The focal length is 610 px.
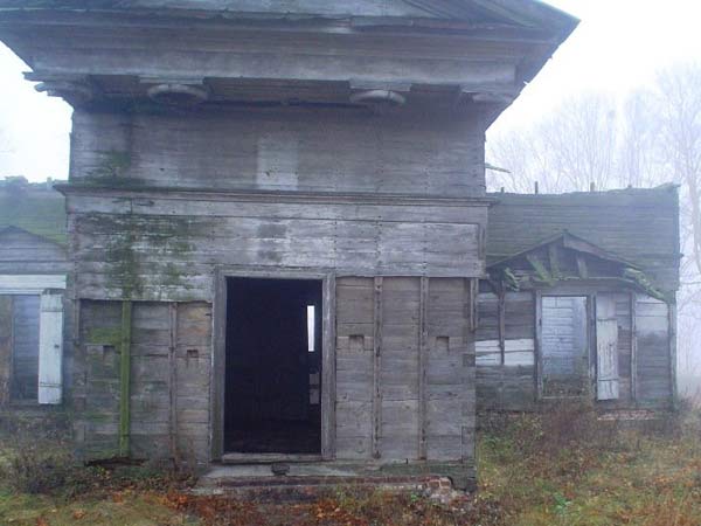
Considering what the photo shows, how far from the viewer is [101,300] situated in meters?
7.15

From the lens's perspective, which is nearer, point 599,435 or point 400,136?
point 400,136

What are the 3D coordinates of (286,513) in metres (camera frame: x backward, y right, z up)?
(-6.48, -0.68, -2.68)

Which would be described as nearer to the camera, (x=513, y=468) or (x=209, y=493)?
(x=209, y=493)

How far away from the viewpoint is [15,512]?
630cm

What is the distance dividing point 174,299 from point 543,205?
31.8ft

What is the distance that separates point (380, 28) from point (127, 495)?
575cm

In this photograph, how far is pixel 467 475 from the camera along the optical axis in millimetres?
7258

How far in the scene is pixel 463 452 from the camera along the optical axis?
288 inches

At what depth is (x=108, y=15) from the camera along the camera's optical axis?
6.41m

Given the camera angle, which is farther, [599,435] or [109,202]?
[599,435]

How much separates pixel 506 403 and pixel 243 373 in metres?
5.35

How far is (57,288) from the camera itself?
1148 centimetres

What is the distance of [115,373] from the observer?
713 centimetres

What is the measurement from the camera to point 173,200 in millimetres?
7180

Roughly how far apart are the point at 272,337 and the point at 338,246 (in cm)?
583

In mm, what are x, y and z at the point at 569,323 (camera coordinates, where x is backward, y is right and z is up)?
(-17094, 6185, -1699)

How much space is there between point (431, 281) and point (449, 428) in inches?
70.5

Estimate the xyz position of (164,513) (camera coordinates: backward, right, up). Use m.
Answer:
(-6.21, -1.91, -2.57)

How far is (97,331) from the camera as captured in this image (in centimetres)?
715

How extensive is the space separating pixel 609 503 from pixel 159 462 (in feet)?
17.8
